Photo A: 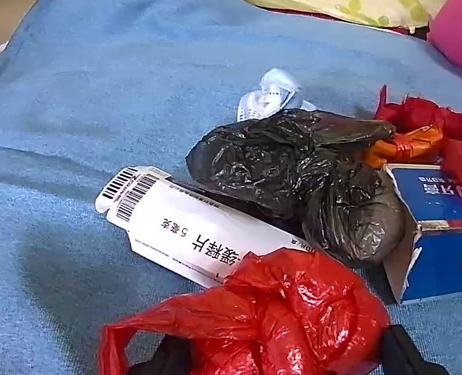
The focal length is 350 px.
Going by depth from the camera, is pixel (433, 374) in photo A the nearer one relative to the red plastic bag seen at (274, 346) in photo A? Yes
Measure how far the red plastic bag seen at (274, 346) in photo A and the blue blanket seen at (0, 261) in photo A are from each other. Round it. Approximately 16 cm.
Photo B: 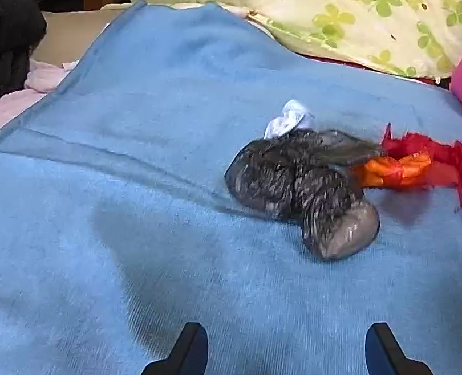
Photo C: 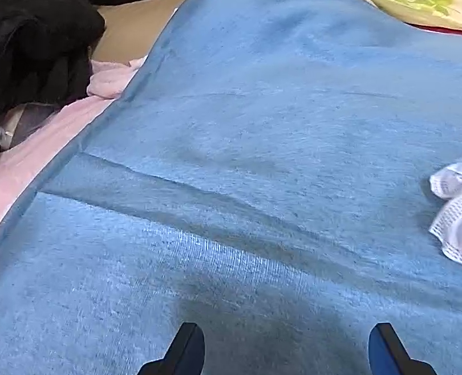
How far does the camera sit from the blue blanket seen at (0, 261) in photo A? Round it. 17 cm or so.
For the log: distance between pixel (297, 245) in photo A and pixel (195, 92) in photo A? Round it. I'd say 20 cm.
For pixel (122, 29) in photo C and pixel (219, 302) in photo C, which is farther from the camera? Pixel (122, 29) in photo C is the more distant one.
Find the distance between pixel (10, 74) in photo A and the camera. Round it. Somewhere near 36 cm.
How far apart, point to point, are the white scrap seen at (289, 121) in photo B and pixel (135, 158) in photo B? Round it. Around 14 cm, point to point.
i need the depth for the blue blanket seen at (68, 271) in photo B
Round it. It's about 21 cm away.
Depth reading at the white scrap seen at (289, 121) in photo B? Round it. It's roughly 28 cm from the lens.
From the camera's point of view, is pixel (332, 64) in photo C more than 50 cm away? No
